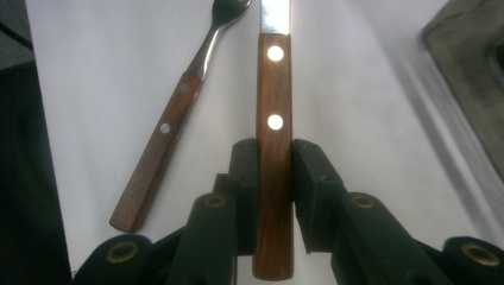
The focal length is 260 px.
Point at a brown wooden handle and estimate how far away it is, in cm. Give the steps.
Pixel: (136, 201)
Opposite edges: (121, 229), (197, 77)
Span in the image = √((197 - 121)² + (229 - 77)²) = 170 px
Physical span ≈ 9.6 cm
Distance = focal length × physical span / span in the image = 260 × 9.6 / 170 = 14.7 cm
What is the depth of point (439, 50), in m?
0.151
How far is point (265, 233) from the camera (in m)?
0.086
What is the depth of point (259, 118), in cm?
8.9
